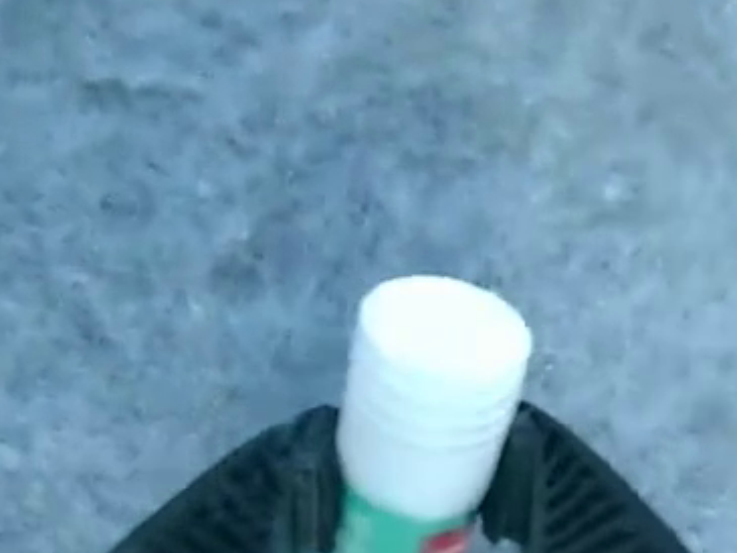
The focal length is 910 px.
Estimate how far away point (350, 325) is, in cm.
13.5
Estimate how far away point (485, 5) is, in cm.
12.6
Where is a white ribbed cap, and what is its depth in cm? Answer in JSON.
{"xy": [467, 382], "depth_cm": 10.8}
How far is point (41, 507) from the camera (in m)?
0.145
